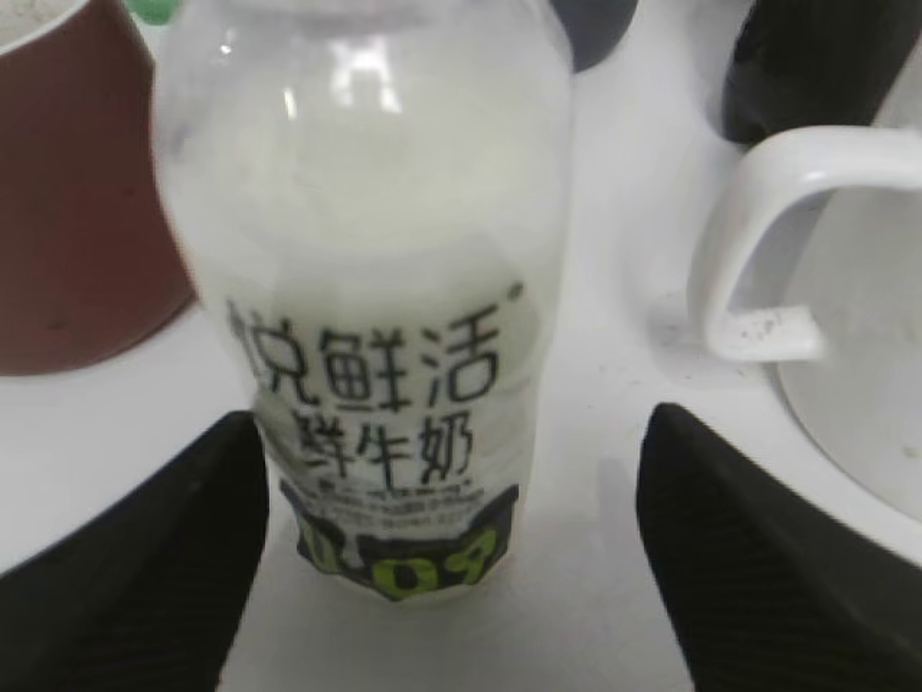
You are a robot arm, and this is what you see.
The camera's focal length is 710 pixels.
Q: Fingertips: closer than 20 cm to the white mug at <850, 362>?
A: yep
